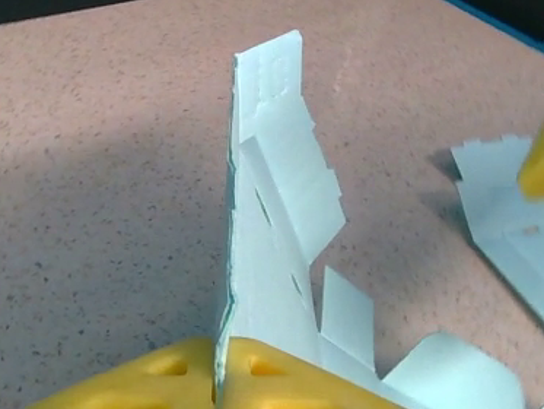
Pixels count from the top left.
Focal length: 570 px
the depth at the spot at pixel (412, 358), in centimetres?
30.2 cm
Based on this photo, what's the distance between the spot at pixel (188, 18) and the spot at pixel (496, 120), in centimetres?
33.1 cm
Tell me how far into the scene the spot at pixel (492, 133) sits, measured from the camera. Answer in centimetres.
56.5 cm
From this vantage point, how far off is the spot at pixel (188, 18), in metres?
0.586 m
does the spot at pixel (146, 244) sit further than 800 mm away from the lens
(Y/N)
N
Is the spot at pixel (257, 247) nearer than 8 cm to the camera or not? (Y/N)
N
